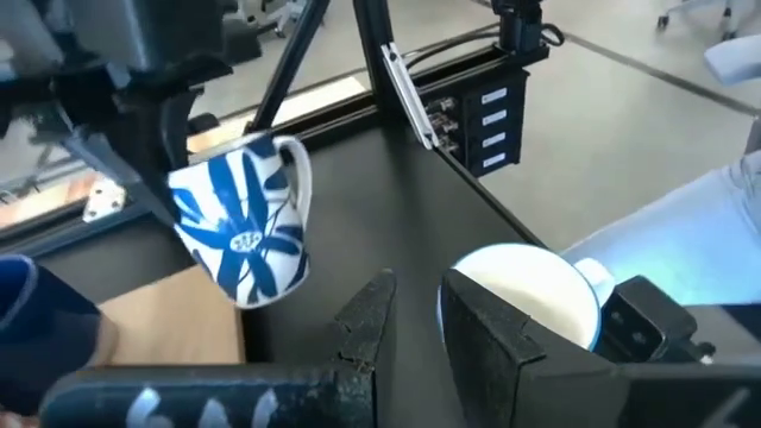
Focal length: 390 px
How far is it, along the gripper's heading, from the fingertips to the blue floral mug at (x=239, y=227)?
13.1 cm.
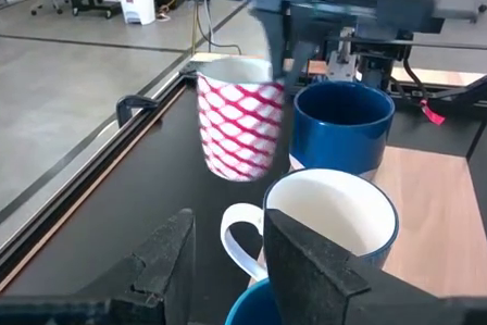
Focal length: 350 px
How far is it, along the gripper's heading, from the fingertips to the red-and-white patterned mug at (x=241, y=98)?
20.5 cm.
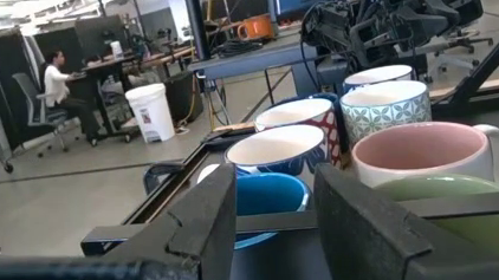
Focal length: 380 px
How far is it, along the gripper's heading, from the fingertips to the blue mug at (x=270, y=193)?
13.0 cm.
